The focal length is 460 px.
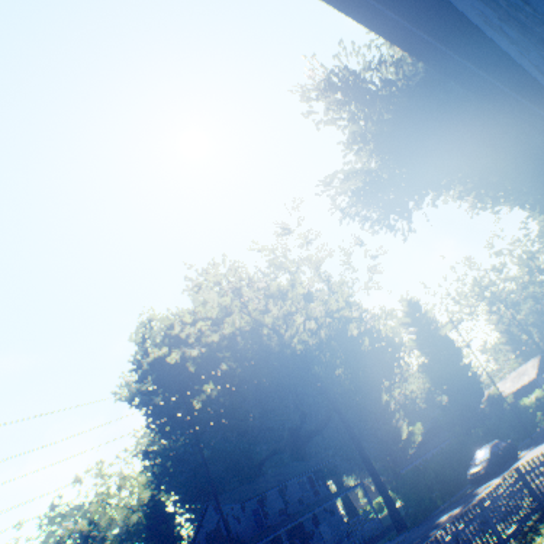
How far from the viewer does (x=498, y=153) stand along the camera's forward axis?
25.3 metres

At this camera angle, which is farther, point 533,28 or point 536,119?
point 536,119

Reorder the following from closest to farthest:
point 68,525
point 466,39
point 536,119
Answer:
point 466,39 < point 536,119 < point 68,525

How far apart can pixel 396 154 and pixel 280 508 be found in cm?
3837

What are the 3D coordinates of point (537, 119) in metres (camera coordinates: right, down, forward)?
(2.38, -1.36, 3.69)

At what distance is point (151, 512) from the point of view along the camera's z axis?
67263 mm

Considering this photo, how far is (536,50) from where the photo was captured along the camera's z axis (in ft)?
4.05

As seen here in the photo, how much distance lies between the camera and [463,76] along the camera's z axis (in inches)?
132

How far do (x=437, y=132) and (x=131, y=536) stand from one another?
2982 inches

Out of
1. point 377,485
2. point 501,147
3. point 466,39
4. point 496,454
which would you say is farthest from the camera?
point 377,485

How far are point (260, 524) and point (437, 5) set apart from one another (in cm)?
5108

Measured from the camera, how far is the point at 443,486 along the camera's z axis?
3333cm

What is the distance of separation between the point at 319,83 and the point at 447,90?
881cm

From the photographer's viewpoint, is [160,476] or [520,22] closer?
[520,22]

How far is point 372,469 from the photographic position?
3559 centimetres

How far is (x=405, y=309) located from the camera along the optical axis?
51.5 meters

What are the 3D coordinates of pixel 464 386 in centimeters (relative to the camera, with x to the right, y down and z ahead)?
(2049, 1183, 4790)

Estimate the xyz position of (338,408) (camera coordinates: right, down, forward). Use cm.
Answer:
(555, 1038, 3749)

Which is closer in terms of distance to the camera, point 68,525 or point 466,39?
point 466,39

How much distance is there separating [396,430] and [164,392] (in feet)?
120

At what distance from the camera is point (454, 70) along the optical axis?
3.31 m

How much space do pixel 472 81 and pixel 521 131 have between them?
76.1ft

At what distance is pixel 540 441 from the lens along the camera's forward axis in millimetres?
32060
